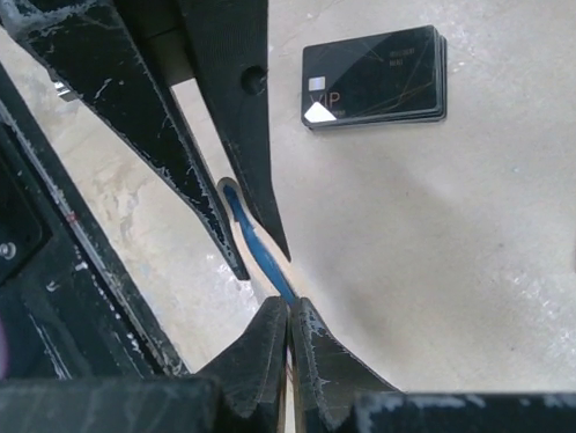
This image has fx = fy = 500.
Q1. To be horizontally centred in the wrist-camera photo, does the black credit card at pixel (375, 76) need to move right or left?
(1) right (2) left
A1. 2

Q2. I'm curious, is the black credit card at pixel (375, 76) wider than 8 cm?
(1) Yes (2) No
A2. 2

